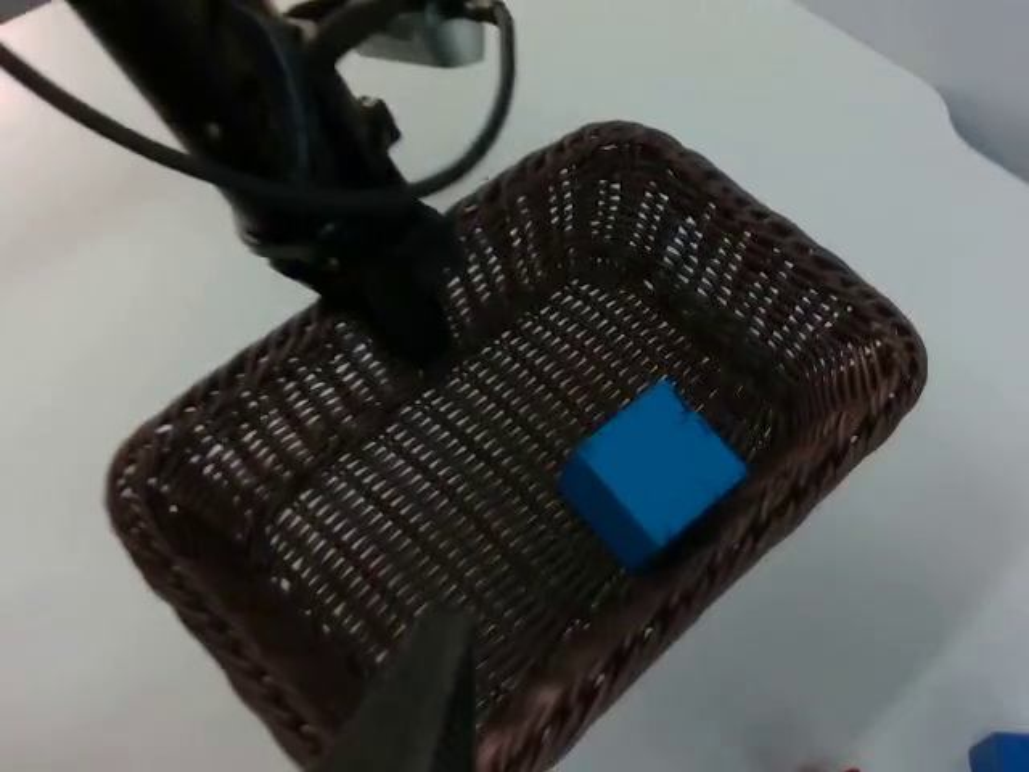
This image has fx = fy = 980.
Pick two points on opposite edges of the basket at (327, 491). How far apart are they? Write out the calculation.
Real span ≈ 31.3 cm
Edges: (234, 686), (800, 232)
Span in the image = √((800 - 234)² + (686 - 232)²) = 726 px
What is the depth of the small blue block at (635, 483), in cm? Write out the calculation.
Real span ≈ 6.9 cm
Edges: (591, 523), (704, 423)
Span in the image = √((704 - 591)² + (523 - 423)²) = 151 px
Depth = focal length × real span / span in the image = 980 × 6.9 / 151 = 44.8 cm
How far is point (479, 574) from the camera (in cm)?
45.4
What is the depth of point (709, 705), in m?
0.431
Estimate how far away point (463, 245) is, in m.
0.467
